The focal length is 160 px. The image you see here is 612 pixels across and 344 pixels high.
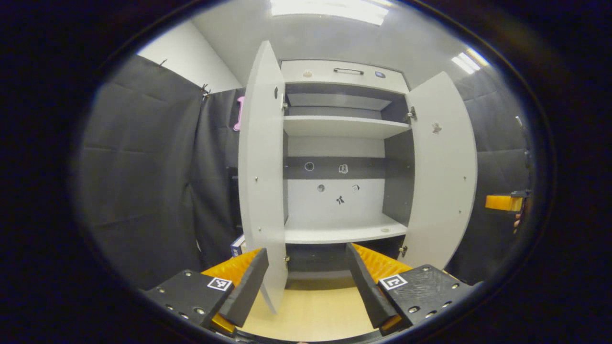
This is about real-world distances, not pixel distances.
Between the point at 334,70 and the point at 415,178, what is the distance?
537 mm

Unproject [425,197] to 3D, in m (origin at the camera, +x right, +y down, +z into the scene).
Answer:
(0.409, 0.089, 0.397)

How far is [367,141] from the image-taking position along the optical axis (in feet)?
2.27

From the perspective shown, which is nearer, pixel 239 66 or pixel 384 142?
pixel 384 142

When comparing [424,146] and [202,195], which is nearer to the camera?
[424,146]

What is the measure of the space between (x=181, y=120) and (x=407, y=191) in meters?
1.44

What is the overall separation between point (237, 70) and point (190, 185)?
2.08 meters

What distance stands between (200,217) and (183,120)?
30.72 inches

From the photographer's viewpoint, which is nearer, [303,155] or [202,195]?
[303,155]

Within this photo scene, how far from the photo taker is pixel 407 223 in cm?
49.6

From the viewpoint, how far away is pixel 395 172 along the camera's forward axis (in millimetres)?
605

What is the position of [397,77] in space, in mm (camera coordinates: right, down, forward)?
(397, -475, 432)

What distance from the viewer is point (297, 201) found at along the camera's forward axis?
696 mm

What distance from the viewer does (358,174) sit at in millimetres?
699

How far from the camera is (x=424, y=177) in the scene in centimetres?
40.9

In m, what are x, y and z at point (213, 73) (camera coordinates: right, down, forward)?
(-1.238, -1.554, 1.328)

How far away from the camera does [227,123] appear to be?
0.80 m

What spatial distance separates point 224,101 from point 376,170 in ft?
3.47

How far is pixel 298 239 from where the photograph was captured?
50.8cm

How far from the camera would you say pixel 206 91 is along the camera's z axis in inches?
32.08

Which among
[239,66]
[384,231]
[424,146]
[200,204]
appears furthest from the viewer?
[239,66]

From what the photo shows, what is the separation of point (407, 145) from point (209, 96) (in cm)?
125.2

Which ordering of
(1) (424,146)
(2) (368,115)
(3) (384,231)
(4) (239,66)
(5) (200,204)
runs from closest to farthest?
(1) (424,146) → (3) (384,231) → (2) (368,115) → (5) (200,204) → (4) (239,66)
